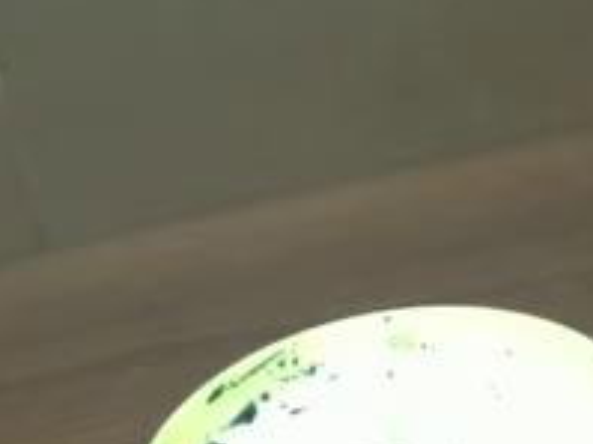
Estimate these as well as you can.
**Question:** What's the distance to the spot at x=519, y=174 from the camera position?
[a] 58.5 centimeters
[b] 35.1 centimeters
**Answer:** a

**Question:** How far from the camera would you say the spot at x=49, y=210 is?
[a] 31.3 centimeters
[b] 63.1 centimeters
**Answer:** b

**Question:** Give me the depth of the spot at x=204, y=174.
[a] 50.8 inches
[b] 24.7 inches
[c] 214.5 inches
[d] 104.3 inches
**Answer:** b

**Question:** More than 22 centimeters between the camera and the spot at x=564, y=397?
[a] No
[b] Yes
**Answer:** b

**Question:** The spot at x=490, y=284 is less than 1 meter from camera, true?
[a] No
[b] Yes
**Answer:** b

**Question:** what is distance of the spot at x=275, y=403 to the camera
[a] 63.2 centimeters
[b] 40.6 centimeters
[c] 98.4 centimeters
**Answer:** b

